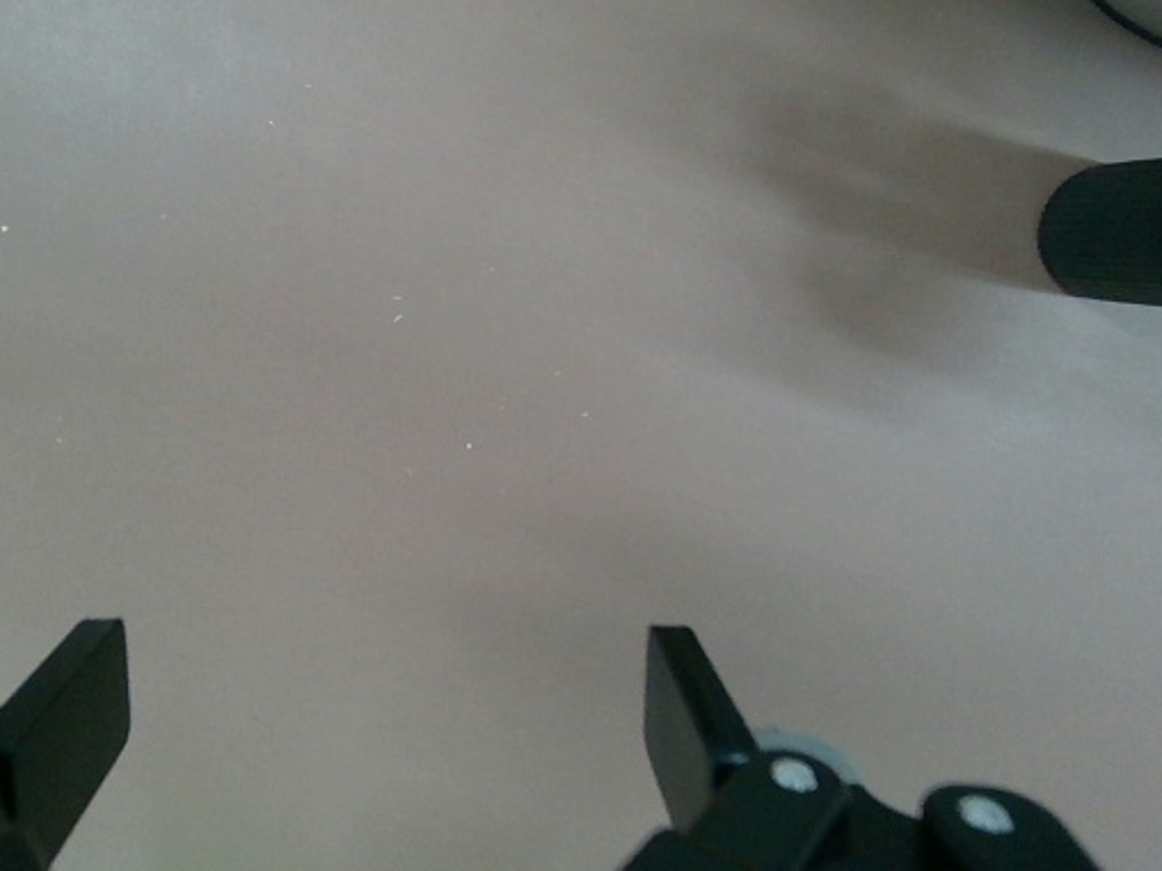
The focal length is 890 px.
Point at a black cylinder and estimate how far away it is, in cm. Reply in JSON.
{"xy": [1112, 232], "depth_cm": 53.7}
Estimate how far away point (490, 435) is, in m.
0.618
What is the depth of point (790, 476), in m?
0.632
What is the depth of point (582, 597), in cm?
63.6
